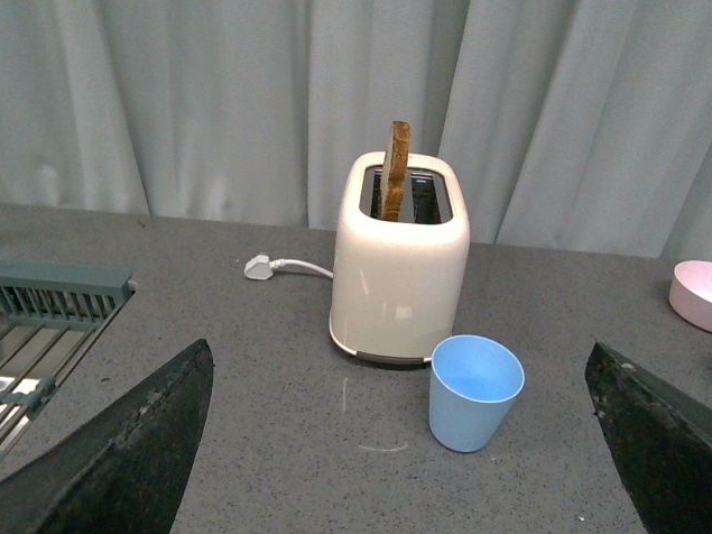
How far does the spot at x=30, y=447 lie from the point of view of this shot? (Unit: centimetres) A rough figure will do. 39
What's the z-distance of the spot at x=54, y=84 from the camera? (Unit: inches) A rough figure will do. 27
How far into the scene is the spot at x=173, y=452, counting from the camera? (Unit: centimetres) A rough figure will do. 8
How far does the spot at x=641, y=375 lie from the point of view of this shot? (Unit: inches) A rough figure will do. 3
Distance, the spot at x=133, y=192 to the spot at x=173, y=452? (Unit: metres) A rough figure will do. 0.76
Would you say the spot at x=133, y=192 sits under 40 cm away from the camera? no
